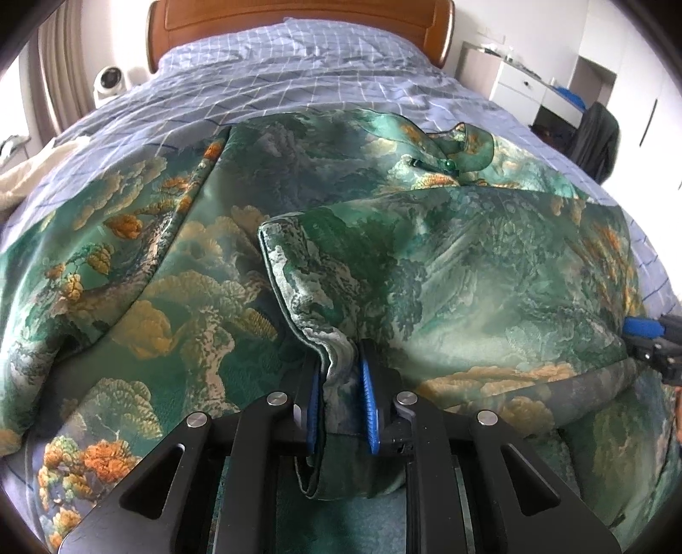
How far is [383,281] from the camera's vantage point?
119 millimetres

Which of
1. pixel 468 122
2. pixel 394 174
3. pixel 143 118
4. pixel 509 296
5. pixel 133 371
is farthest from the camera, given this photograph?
pixel 468 122

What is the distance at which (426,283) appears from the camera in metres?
0.118

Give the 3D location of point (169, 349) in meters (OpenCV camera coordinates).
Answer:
(-0.062, 0.024, 0.079)

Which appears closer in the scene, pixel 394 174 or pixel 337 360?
pixel 337 360

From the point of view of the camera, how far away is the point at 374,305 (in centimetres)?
11.5

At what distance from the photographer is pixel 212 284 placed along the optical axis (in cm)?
9.8

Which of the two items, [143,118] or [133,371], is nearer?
[133,371]

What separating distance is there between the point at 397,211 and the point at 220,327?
0.099 metres

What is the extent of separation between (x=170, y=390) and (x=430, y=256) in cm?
12.6

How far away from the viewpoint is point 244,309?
0.096 metres

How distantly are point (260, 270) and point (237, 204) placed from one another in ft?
0.143

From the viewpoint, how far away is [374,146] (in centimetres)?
18.5

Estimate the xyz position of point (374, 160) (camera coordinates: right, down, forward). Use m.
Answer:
(0.026, -0.088, 0.176)

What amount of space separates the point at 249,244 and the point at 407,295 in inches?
2.97

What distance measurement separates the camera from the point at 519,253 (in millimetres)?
126

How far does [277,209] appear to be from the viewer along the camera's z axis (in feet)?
0.433
